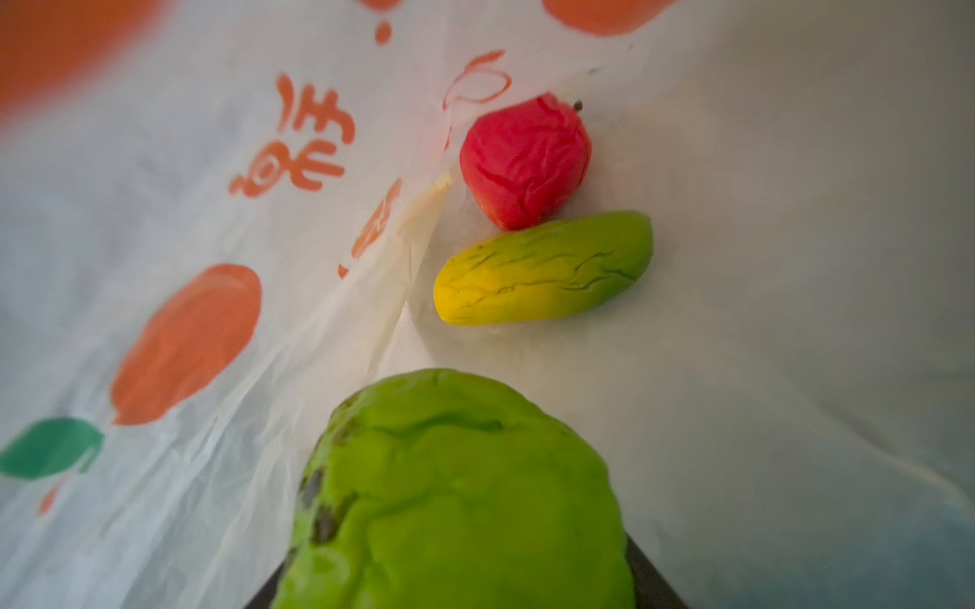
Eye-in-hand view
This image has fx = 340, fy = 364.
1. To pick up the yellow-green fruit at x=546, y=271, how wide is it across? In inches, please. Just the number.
1.9
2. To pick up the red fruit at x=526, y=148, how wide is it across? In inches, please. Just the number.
2.7
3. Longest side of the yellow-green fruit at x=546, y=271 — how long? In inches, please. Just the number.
4.8
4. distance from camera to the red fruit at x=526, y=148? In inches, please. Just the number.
7.0
